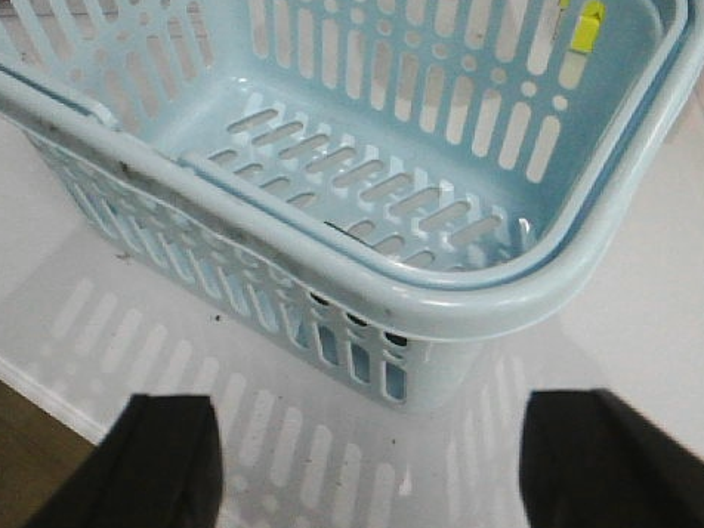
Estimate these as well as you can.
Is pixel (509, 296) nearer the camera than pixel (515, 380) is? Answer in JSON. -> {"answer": true}
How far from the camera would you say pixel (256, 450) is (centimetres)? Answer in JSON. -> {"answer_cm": 39.2}
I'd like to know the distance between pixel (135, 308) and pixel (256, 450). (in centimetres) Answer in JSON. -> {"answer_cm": 11.6}
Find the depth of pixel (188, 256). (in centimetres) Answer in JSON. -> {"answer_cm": 37.4}
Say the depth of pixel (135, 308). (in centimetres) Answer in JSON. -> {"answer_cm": 43.6}
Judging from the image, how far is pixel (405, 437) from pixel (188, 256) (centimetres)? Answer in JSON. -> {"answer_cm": 15.1}
